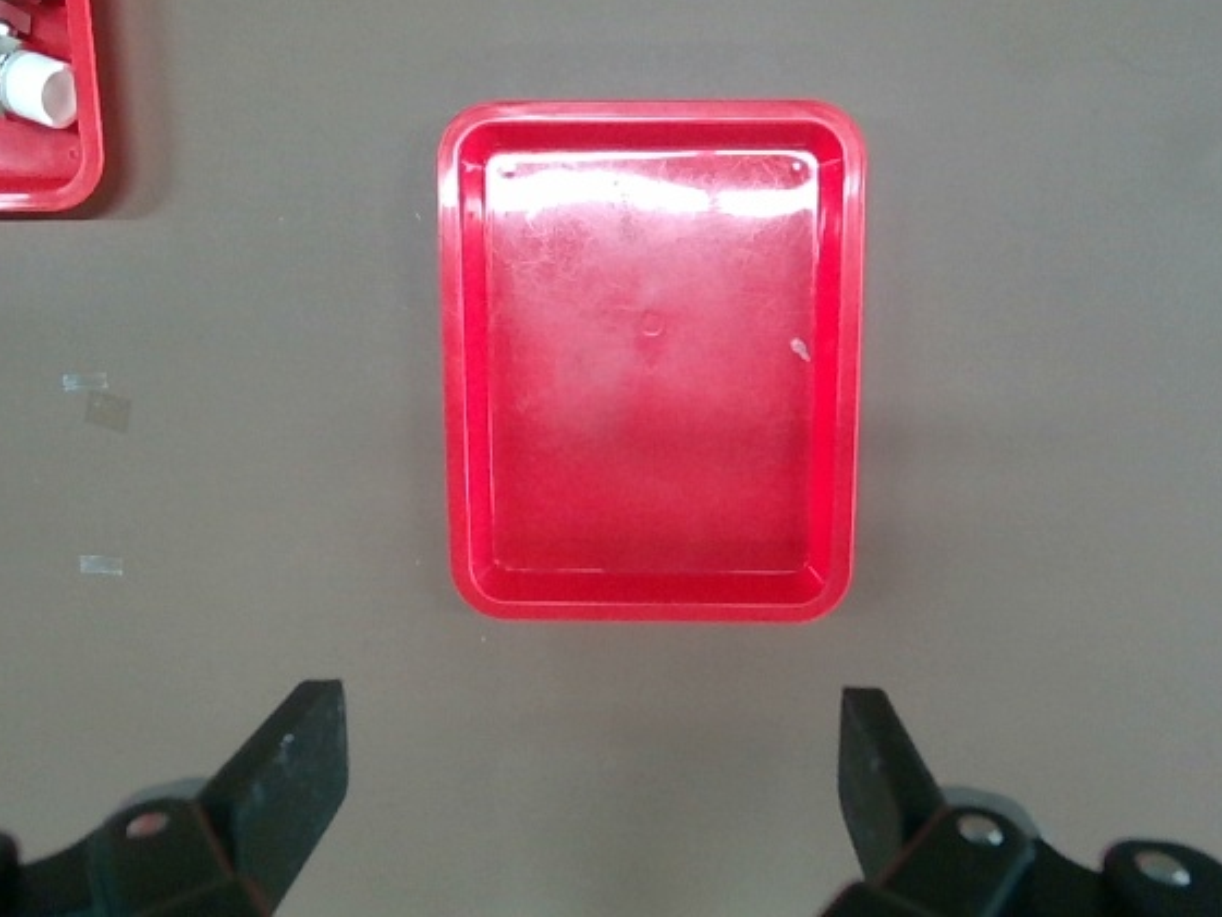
Before I do anything, I need to know how wide the tray at [654, 275] is. A rough figure will do. Write numbers in words. Answer: Two hundred sixty-three millimetres.
distance from camera to the tray at [654, 275]? A rough figure will do. Write numbers in words. Answer: Five hundred fifty-seven millimetres.
